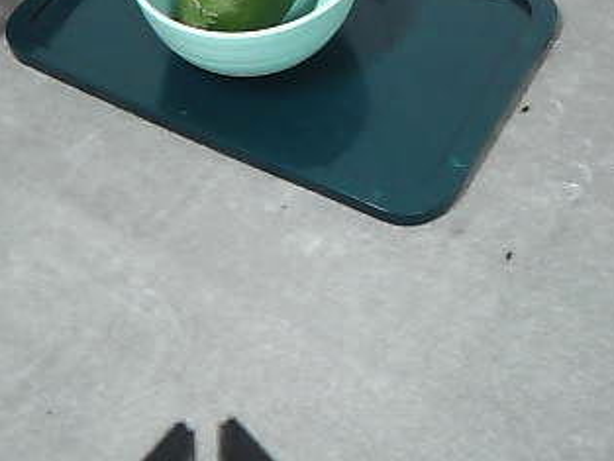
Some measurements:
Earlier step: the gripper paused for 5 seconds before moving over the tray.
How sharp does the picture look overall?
The picture is a bit soft and grainy, and the gripper tips at the bottom edge look blurry.

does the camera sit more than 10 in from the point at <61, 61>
Yes

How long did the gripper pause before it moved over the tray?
The gripper paused for 5 seconds.

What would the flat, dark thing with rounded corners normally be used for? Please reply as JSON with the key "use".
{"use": "carrying or serving food and dishes"}

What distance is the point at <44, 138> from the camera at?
Estimated at 17.6 in.

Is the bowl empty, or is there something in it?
Something green inside

